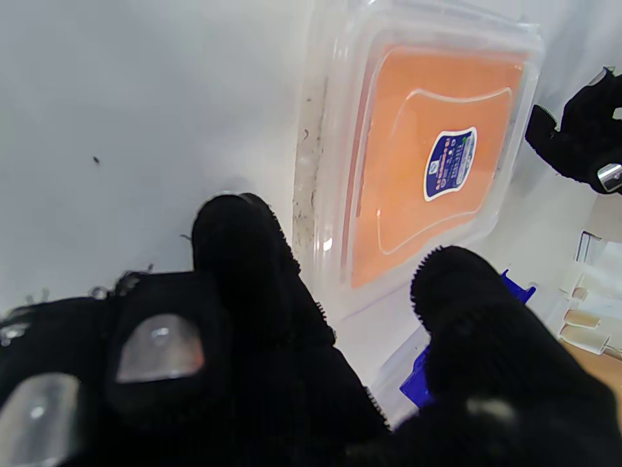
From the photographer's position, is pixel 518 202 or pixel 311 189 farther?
pixel 518 202

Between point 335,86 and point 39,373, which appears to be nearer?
point 39,373

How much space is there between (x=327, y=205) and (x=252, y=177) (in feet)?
0.138

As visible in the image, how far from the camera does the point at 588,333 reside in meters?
0.858

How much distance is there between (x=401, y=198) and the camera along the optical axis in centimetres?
19.3

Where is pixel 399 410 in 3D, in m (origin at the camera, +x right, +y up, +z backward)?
(0.075, -0.153, -0.314)

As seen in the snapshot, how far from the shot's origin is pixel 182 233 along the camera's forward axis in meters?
0.114

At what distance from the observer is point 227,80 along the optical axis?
109 millimetres

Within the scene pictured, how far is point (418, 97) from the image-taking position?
0.568 ft

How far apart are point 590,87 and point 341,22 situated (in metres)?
0.232

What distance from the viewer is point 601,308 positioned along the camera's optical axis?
0.890 metres

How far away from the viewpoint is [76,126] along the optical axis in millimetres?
83

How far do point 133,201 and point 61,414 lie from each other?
67 mm

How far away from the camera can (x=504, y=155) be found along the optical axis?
28.3cm

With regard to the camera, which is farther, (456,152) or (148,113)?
(456,152)

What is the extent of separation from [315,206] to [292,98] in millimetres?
45

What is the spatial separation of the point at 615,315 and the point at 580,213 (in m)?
0.407

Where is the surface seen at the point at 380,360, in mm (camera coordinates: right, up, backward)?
(48, -89, -254)

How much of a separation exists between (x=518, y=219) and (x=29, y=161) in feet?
1.360

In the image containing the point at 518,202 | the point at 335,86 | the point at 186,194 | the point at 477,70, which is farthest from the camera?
the point at 518,202

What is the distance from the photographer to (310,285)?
0.543ft

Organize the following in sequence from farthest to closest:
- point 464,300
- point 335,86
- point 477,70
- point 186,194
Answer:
point 477,70 > point 335,86 > point 186,194 > point 464,300

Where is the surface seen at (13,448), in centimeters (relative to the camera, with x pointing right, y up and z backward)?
(-3.8, -2.8, -4.1)
